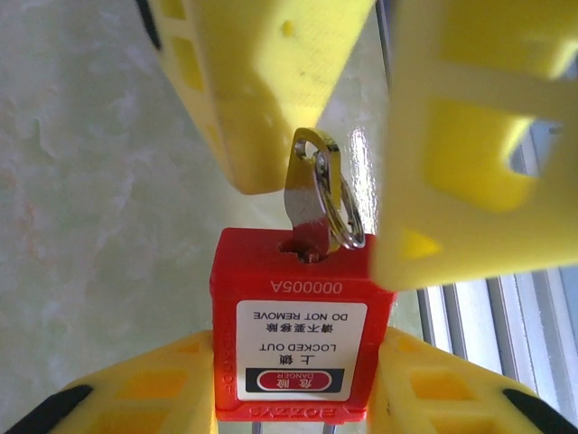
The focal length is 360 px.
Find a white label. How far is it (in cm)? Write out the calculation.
Pixel: (298, 347)
Edges: (236, 350), (357, 351)
Span in pixels = sqrt((357 - 236)**2 + (351 - 350)**2) = 121 px
Actual span ~ 2.7 cm
Distance = focal length * actual span / span in pixels = 360 * 2.7 / 121 = 8.0 cm
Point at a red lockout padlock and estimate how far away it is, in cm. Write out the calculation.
Pixel: (300, 320)
Edges: (211, 273), (369, 278)
Span in pixels = sqrt((369 - 211)**2 + (278 - 273)**2) = 158 px
Actual span ~ 3.1 cm
Distance = focal length * actual span / span in pixels = 360 * 3.1 / 158 = 7.1 cm
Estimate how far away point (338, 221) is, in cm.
6.7
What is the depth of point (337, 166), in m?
0.069
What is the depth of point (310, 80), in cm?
7.8
